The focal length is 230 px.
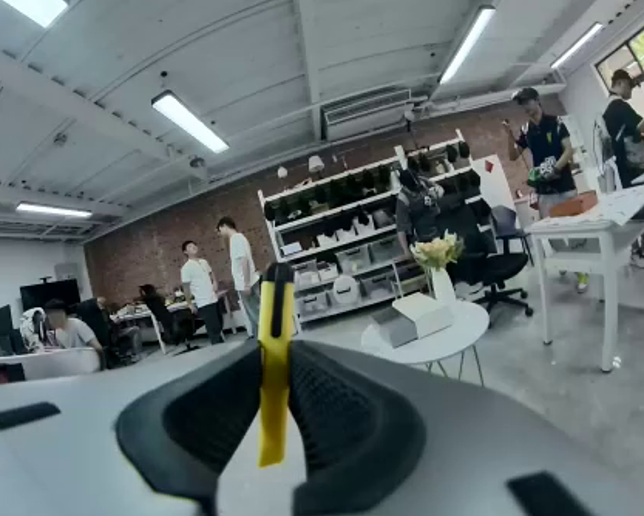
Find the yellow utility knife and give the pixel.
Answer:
(272, 373)

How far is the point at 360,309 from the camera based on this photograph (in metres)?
3.30

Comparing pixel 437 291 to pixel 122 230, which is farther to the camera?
pixel 122 230

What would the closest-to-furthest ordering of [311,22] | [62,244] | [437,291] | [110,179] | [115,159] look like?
[437,291] → [311,22] → [115,159] → [110,179] → [62,244]

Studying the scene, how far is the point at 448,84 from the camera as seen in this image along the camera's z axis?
9.477 ft

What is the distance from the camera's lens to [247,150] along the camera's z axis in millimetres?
3347

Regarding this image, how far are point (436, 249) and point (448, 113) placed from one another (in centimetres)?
385.7

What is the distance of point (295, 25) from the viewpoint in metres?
1.37

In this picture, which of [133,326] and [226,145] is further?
[133,326]

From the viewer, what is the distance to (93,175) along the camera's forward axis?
2.11 metres

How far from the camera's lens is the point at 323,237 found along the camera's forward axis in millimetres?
3050

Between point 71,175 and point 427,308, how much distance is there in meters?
3.98

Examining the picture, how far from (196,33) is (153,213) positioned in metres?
3.50

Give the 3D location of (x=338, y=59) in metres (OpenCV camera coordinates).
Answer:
(0.271, -2.076, 1.968)

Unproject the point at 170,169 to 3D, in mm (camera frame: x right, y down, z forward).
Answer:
(-2338, -1368, 2943)

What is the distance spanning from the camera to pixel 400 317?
0.91m

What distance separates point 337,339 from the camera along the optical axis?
2.61m

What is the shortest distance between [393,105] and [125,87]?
3.17 metres
